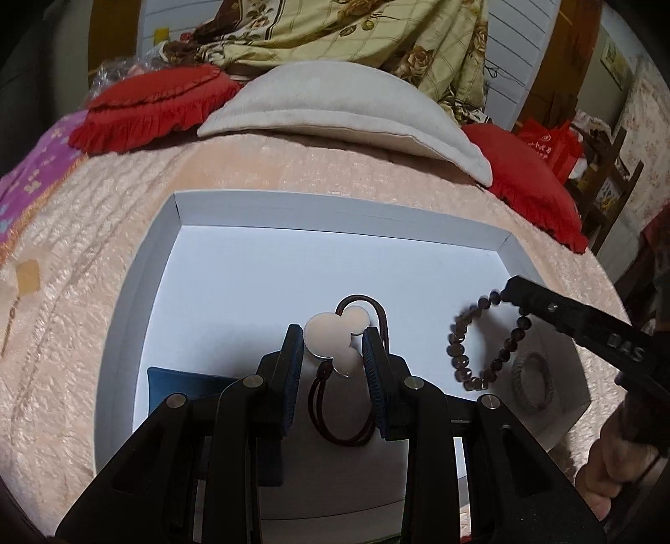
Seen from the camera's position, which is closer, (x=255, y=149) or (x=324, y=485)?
(x=324, y=485)

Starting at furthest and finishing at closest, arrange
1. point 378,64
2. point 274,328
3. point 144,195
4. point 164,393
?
point 378,64, point 144,195, point 274,328, point 164,393

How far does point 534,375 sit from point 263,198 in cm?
27.0

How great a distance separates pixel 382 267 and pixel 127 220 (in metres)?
0.219

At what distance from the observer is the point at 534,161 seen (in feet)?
1.237

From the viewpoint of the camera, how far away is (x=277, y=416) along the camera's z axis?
0.067 meters

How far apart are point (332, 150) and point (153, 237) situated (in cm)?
25.8

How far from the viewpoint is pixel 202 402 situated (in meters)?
0.070

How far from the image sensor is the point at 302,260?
7.39 inches

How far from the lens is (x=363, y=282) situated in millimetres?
187

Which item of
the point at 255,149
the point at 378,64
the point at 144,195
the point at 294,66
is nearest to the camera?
the point at 144,195

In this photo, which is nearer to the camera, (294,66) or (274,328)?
(274,328)

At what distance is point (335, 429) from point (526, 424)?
0.497 feet

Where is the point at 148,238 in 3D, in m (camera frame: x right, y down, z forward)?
(-0.118, -0.023, 0.134)

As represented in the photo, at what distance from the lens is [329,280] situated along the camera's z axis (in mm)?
181

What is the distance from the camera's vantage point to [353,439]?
0.117 metres

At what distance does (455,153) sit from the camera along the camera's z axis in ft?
1.009

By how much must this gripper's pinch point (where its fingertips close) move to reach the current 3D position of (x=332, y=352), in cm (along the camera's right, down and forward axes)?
(0.1, 0.5, -0.5)

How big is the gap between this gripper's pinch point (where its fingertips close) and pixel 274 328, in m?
0.039

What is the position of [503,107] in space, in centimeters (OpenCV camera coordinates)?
(82.0, -79.6, 82.8)

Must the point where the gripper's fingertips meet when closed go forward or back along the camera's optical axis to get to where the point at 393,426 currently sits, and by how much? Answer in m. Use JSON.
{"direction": "back", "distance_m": 0.064}

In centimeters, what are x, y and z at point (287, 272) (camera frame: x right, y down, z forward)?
(-3.1, -0.2, 17.9)

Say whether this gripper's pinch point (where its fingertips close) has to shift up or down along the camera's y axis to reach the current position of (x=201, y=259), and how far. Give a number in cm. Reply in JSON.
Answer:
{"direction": "up", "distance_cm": 4.5}

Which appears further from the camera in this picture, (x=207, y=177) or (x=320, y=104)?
(x=320, y=104)

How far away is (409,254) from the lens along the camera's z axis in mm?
217

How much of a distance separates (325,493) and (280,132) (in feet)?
1.268

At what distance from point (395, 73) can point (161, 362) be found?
3.084 ft
